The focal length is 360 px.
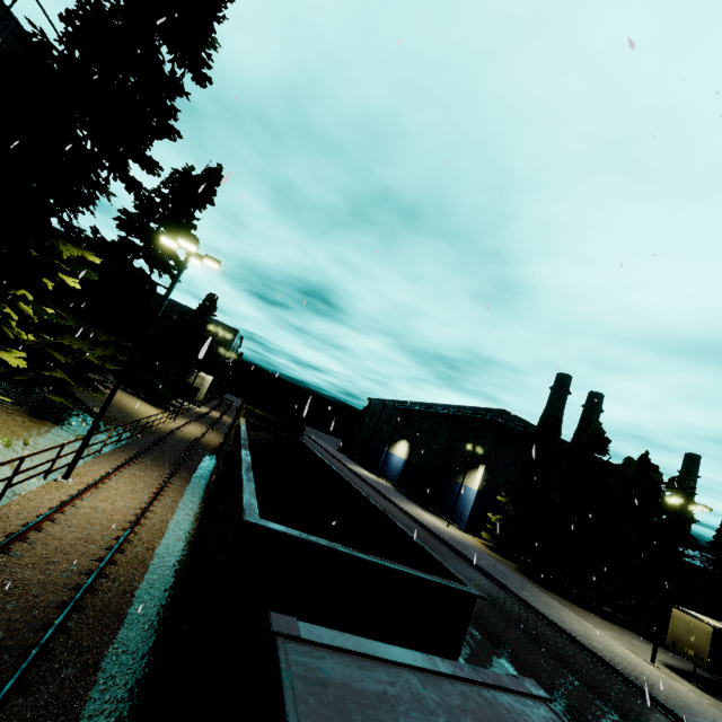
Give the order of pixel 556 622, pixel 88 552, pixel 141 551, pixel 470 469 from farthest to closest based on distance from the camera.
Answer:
pixel 470 469, pixel 556 622, pixel 141 551, pixel 88 552

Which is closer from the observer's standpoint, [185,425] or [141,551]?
[141,551]

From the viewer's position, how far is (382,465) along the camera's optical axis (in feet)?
237

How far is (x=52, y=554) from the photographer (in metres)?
8.88

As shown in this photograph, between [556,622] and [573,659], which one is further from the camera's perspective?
[556,622]

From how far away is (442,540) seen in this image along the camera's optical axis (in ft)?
107

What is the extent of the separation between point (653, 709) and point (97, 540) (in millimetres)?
22965

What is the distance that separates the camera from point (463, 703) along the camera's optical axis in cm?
251

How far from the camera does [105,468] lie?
15.7m

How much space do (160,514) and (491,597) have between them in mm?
19554

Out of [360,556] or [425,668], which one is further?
[360,556]

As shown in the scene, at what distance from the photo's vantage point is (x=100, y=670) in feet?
21.3

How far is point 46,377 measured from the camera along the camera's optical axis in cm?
1745

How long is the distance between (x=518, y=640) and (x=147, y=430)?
1043 inches

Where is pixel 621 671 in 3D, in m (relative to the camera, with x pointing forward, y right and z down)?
(17.52, 12.62, 15.08)

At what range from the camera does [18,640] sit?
6316 millimetres

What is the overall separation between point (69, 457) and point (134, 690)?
41.4ft

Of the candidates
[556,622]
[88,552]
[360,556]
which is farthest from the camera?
[556,622]

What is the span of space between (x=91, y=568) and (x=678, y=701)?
2536cm

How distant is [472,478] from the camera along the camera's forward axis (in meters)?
47.2

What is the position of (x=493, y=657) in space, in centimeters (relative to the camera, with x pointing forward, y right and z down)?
(1404, 515, 1152)

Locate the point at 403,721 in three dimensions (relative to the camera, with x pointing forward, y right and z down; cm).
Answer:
(210, 25, 210)

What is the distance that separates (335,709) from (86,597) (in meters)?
8.99
